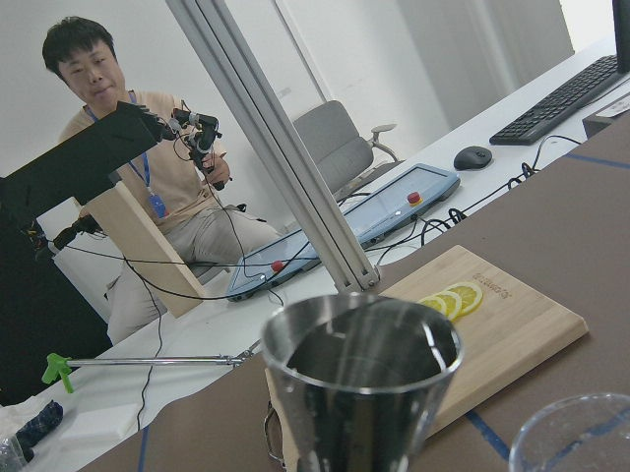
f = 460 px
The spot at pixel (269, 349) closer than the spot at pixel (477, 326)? yes
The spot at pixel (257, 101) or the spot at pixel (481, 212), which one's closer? the spot at pixel (257, 101)
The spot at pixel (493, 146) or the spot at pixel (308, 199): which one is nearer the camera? the spot at pixel (308, 199)
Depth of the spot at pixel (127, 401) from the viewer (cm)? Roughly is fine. ~104 cm
